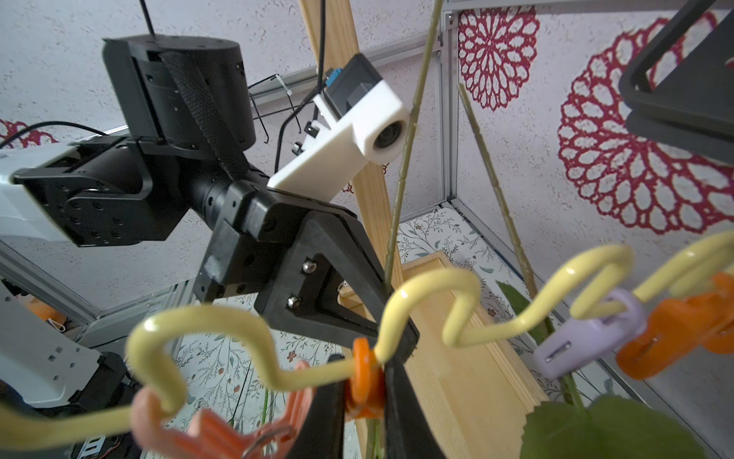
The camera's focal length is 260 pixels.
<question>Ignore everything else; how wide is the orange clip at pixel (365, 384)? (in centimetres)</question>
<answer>I'd put it at 1.1 centimetres.</answer>
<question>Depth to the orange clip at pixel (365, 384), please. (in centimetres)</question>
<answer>It's about 7.7 centimetres away.</answer>
